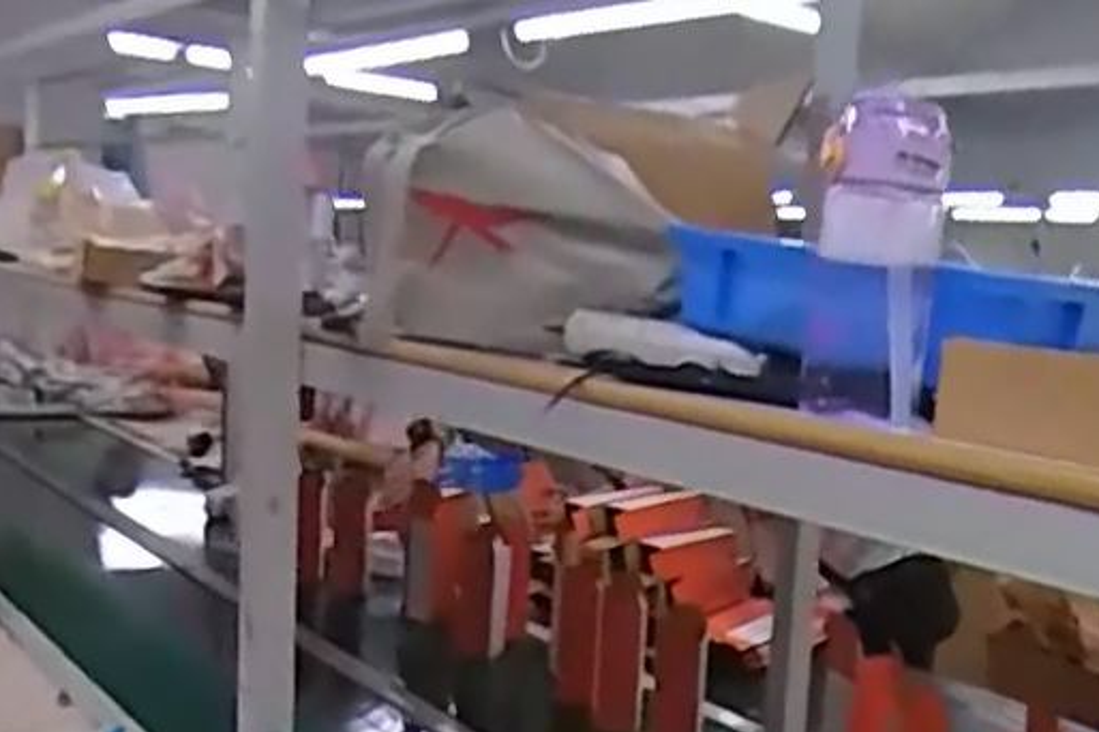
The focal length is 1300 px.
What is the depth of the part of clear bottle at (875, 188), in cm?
80.6
